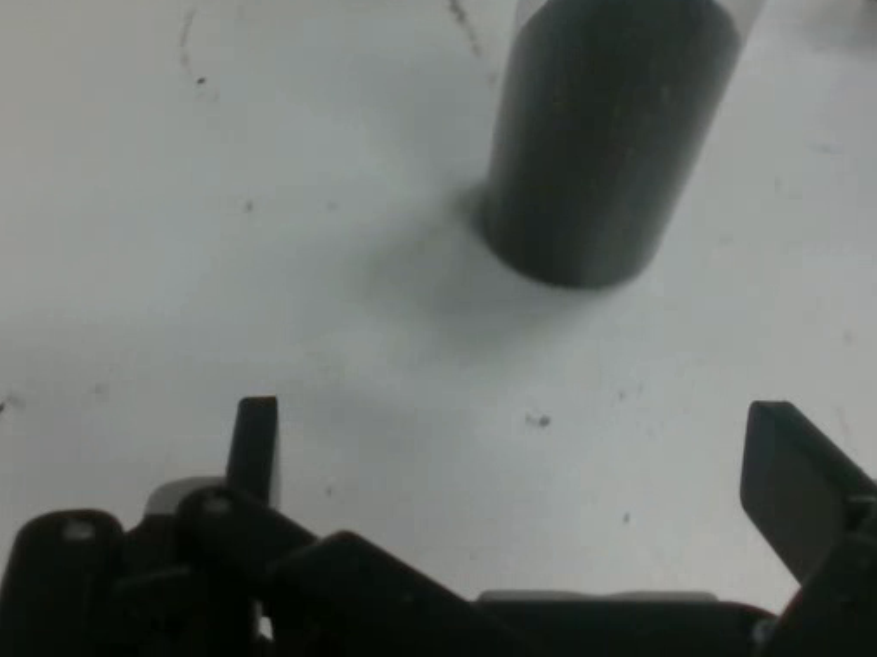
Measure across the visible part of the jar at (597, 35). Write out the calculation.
Physical span ≈ 6.0 cm
Edges: (517, 19), (736, 63)
Apparent span = √((736 - 517)² + (63 - 19)²) = 223 px
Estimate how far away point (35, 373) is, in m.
0.339
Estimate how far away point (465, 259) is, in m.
0.367
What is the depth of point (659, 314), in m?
0.353
